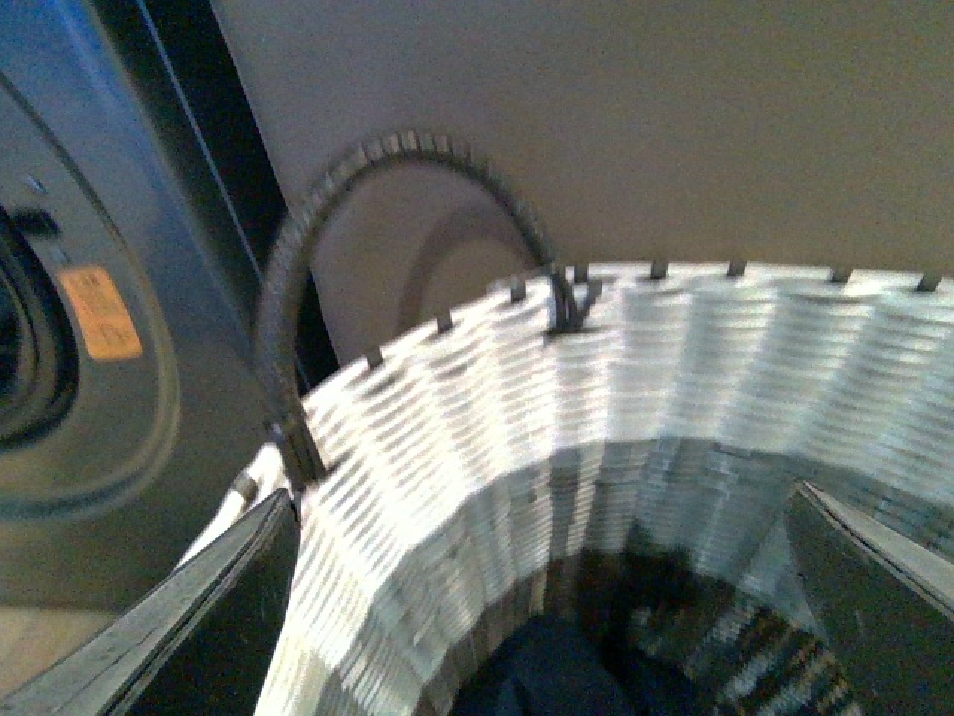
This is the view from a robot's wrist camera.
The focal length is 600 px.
- the dark navy clothes at (535, 679) alignment move from the tool axis (mm): right: 31; down: 315
- forward fingertip travel left to the dark navy clothes at (535, 679) (mm): 164
- fingertip distance (the white woven basket at (491, 434)) (mm): 204
